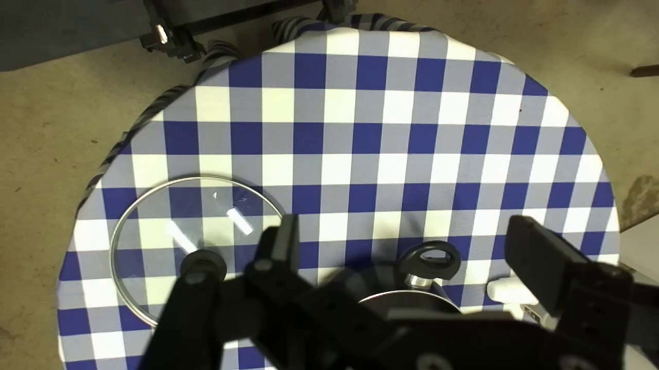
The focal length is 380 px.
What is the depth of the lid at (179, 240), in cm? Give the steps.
True size ~ 23.4 cm
Edge pixels: (114, 281), (258, 192)
Size in pixels = sqrt((258 - 114)**2 + (281 - 192)**2) = 169 px
Depth = focal length * true size / size in pixels = 380 * 23.4 / 169 = 52.6 cm
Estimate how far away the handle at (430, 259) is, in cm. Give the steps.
True size ~ 7.5 cm
Edge pixels: (399, 261), (460, 259)
Size in pixels = sqrt((460 - 399)**2 + (261 - 259)**2) = 61 px
Depth = focal length * true size / size in pixels = 380 * 7.5 / 61 = 46.7 cm
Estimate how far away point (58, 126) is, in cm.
112.9
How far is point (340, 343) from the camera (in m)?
0.08
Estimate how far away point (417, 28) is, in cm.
53.8
